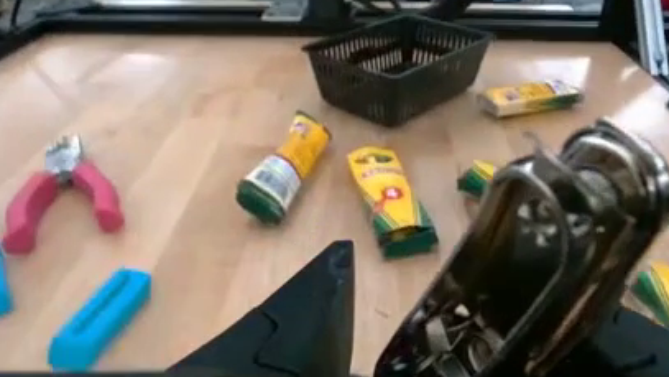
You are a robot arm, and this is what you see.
Operator: How far is the spot at pixel (668, 203) from where the picture was taken?
Robot: 60 mm.
Operator: Judging from the image, how far is the spot at pixel (41, 303) from the spot at pixel (479, 310)?
Robot: I'd say 276 mm.
Operator: Camera-to-spot at pixel (41, 303) range?
Robot: Approximately 288 mm.
Operator: The spot at pixel (322, 81) closer than 900 mm to the lens? Yes or no?
Robot: yes
Operator: What's the distance from my viewpoint to the spot at pixel (493, 27)?
Robot: The spot at pixel (493, 27) sits about 644 mm away.
Operator: Which is closest to the camera between the spot at pixel (479, 310) and the spot at pixel (341, 101)?
Robot: The spot at pixel (479, 310), it seems.
Operator: Compute the norm of the vector from the spot at pixel (209, 226) to the spot at pixel (668, 203).
Robot: Looks like 304 mm.
Operator: Report the depth value at the spot at pixel (209, 226).
Robot: Its depth is about 340 mm.
